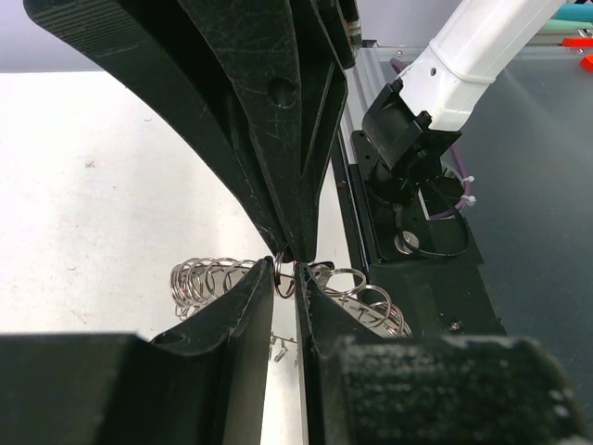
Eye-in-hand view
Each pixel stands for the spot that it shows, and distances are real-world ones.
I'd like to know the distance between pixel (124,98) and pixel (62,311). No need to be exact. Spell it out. Thirty-one centimetres
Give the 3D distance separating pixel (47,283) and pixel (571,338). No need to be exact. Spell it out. Fifty-eight centimetres
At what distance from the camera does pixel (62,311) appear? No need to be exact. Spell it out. Thirty-eight centimetres
